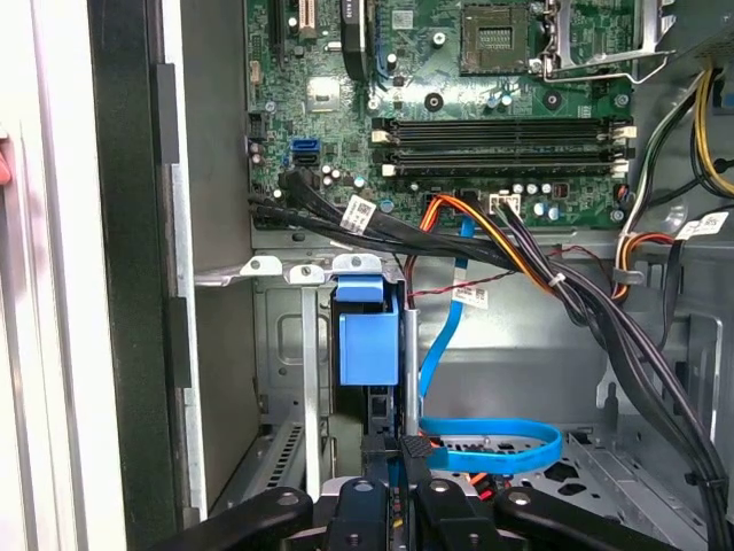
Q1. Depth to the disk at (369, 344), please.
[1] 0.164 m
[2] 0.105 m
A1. 1

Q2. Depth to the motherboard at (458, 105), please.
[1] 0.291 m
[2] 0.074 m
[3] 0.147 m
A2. 1

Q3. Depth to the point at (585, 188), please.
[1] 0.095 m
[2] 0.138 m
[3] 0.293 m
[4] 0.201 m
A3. 3

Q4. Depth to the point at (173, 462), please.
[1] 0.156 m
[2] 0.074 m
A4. 1

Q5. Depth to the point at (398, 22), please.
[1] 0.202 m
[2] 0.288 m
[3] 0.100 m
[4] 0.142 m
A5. 2

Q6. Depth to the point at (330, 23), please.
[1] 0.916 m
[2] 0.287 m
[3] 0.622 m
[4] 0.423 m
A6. 2

